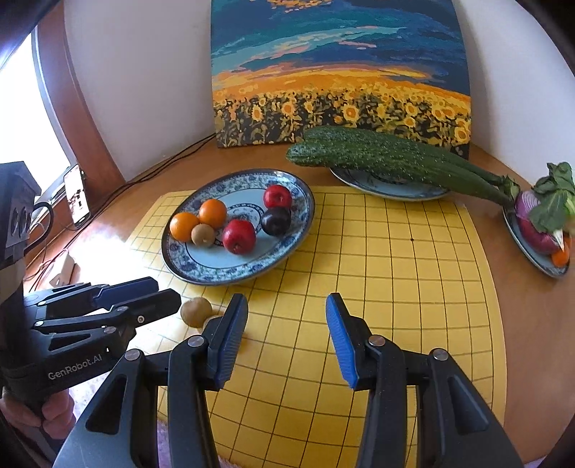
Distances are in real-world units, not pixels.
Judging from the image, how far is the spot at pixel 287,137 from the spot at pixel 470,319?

Approximately 0.379m.

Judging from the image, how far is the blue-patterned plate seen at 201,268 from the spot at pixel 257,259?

Approximately 0.056m.

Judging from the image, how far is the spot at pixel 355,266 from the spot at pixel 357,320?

Approximately 0.096m.

